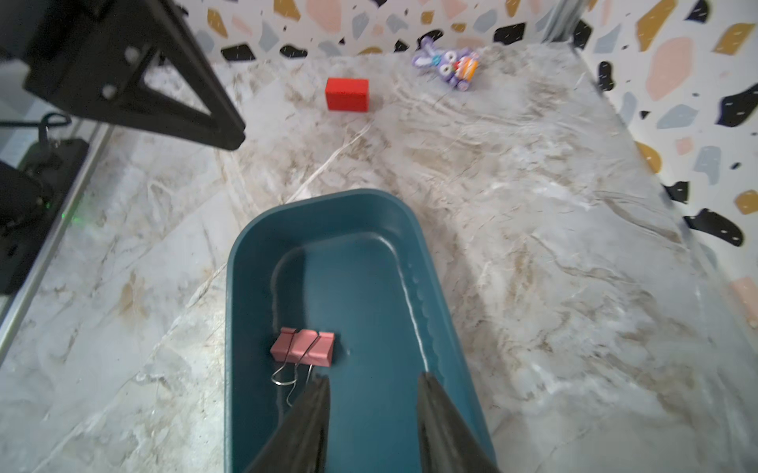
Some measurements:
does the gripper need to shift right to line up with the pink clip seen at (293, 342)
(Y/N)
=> N
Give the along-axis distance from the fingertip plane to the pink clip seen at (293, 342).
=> 11.0cm
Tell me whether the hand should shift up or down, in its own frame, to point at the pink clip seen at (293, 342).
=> down
